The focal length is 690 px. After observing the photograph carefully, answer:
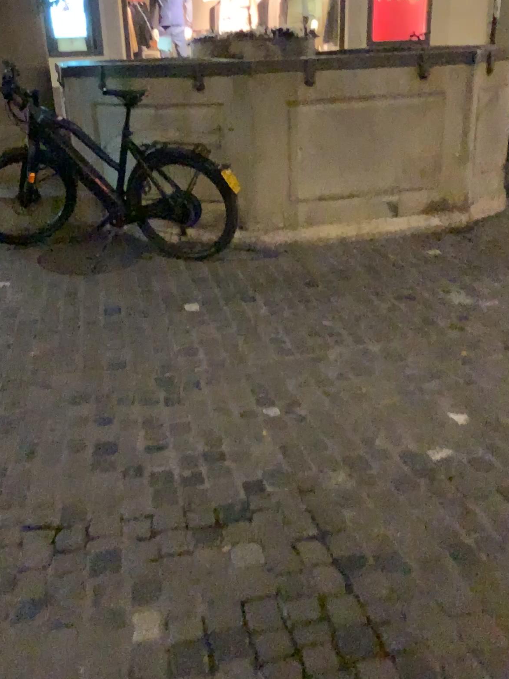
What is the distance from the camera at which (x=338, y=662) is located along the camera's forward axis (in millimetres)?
1520

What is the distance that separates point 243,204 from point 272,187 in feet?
0.68

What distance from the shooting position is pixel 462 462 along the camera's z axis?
2282 mm

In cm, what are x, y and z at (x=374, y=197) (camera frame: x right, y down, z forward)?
(77, -91, 449)

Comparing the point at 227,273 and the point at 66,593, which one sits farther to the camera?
the point at 227,273

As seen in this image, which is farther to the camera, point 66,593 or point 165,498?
point 165,498

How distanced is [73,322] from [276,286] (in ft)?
3.67

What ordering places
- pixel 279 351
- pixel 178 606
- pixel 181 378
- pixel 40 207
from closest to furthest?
pixel 178 606 → pixel 181 378 → pixel 279 351 → pixel 40 207

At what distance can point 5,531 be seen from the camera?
6.56 ft

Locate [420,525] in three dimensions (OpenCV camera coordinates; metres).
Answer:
(0.47, 0.53, 1.98)

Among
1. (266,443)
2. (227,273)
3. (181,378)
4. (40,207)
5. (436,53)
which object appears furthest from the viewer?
(40,207)

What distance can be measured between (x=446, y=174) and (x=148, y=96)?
1.98 meters

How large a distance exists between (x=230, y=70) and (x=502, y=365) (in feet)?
7.90

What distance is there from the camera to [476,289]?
3836mm

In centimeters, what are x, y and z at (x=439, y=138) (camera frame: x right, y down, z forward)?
(119, -129, 449)

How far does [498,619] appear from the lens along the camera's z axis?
5.37ft

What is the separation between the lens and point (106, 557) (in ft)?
6.16

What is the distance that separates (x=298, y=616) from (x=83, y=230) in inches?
141

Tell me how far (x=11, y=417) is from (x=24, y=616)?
1.09m

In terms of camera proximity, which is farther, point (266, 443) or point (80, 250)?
point (80, 250)

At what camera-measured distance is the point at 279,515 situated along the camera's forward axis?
2034 mm

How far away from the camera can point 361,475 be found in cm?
222

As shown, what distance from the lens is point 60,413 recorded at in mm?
2647
